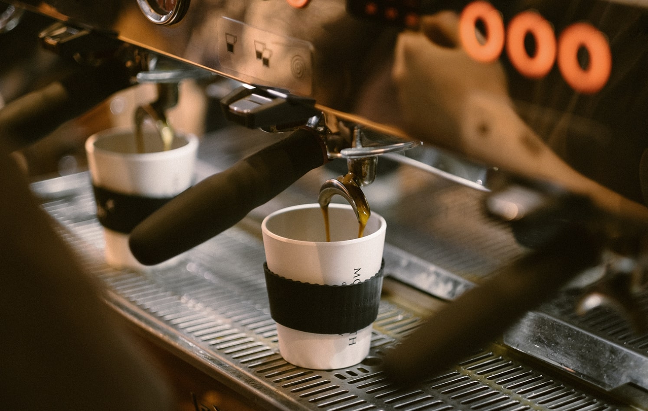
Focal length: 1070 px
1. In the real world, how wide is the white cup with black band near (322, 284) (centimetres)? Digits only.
7.0
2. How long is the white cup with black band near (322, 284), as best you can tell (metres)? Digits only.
0.103
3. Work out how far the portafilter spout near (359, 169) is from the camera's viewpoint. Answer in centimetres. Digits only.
64.2
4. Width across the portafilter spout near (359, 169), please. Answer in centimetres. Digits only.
3.0
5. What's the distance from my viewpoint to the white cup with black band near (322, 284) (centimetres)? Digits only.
65.2
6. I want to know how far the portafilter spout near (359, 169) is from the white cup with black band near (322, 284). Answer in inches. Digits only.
2.9
